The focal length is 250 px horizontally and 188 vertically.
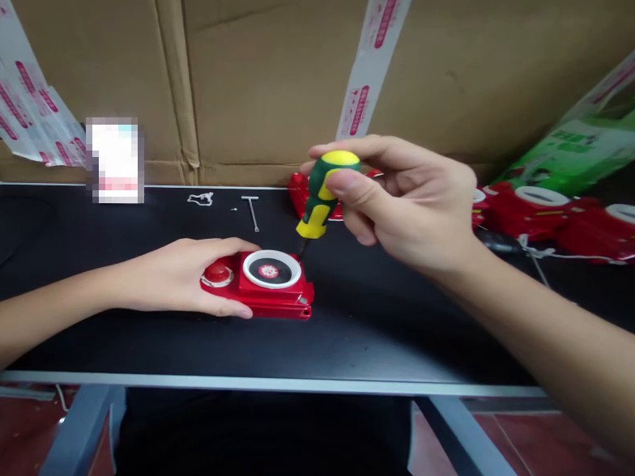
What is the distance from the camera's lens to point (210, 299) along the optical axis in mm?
206

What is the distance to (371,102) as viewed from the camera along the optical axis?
1.316 feet

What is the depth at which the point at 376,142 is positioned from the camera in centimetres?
18.3

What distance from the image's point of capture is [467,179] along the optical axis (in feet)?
0.633

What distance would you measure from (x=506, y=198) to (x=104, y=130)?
61.2 centimetres

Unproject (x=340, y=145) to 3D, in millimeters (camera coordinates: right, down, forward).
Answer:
(13, -80, 179)

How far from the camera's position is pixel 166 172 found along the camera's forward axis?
394mm

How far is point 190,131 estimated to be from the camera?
1.161 ft

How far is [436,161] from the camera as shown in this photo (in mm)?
188

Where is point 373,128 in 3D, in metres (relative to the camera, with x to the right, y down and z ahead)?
(0.079, -0.222, 0.434)

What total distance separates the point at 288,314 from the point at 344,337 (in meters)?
0.060

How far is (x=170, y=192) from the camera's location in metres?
0.383

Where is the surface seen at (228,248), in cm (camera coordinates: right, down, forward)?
(-8.1, 1.3, 22.8)

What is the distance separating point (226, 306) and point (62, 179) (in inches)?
18.63

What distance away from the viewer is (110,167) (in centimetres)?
30.4

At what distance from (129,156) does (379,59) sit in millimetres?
384

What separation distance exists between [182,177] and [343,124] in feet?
0.944

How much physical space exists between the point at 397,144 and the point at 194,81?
0.316 metres
